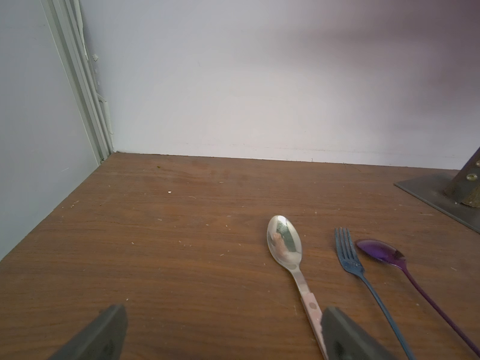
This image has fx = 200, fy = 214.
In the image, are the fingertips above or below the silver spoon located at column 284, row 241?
below
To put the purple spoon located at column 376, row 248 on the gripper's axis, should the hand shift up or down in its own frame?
down
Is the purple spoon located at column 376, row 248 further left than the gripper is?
no
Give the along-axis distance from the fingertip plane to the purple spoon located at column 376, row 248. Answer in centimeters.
about 14.5 centimeters
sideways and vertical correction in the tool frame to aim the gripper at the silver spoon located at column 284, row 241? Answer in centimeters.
right by 8.4 centimeters; down by 8.6 centimeters
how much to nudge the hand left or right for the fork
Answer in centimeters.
right by 16.3 centimeters
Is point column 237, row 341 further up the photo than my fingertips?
no
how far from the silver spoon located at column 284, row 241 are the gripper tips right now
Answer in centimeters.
about 19.4 centimeters
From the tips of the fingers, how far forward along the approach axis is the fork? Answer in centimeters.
about 13.1 centimeters
